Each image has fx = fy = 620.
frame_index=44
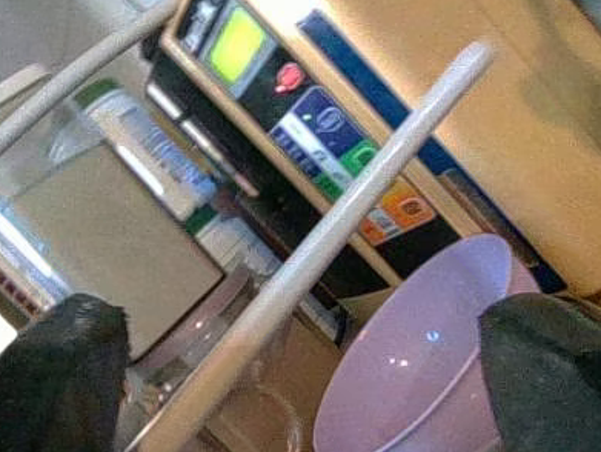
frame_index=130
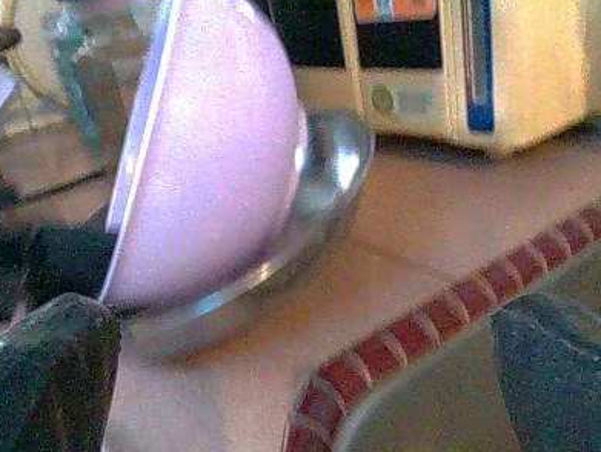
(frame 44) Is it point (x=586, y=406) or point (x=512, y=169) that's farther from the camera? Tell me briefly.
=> Point (x=512, y=169) is the more distant one.
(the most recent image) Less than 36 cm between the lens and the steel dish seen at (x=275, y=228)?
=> yes
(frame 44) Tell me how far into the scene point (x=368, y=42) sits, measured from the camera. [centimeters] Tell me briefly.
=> The depth is 30.4 cm.
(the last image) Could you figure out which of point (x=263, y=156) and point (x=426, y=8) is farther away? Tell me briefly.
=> point (x=426, y=8)
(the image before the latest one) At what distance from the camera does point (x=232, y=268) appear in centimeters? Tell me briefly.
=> The camera is 45.9 cm from point (x=232, y=268).
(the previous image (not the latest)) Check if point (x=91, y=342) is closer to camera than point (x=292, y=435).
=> yes
